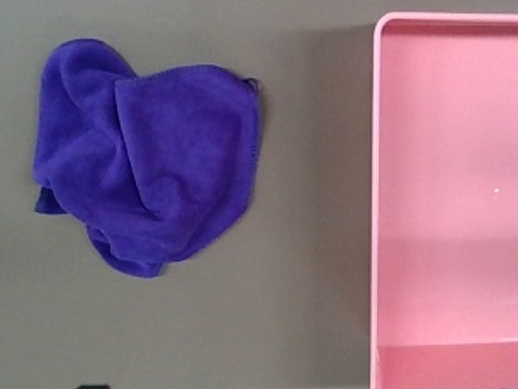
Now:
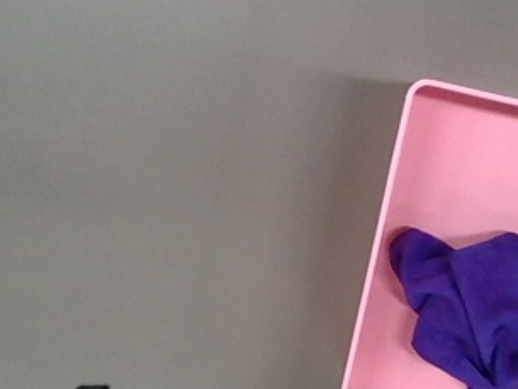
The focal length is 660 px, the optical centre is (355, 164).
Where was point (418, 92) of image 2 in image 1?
[385, 28]
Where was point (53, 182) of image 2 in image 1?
[20, 209]
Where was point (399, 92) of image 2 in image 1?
[364, 33]
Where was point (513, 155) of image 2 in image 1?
[489, 75]
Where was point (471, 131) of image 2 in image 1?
[442, 60]
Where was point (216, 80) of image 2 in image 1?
[168, 64]
